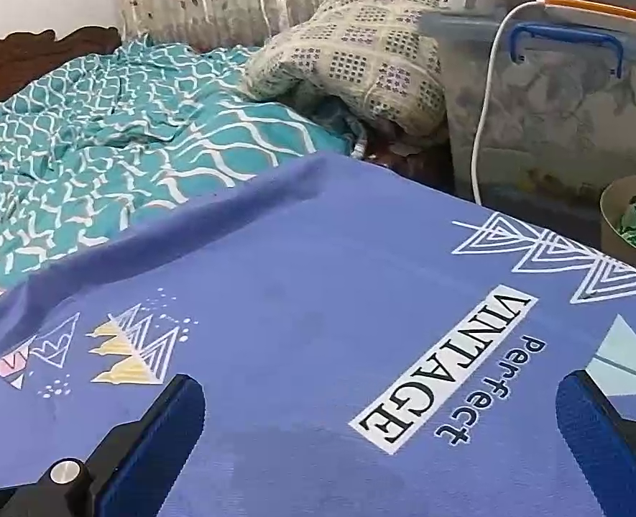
Query: Depth reading at point (162,87)? Answer in m. No need to be exact. Digits only.
Result: 1.44
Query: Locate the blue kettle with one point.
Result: blue kettle not visible
Query: depth from camera for point (598,163)
Answer in m. No need to be exact. Digits only.
Result: 0.52
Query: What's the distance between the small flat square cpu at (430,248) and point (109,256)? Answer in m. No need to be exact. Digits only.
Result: not in frame
Query: What's the distance from my viewpoint to the purple cloth at (287,323)? Answer in m. No need to be exact. Digits only.
Result: 0.36
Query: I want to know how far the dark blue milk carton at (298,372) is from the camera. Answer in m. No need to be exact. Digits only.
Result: not visible
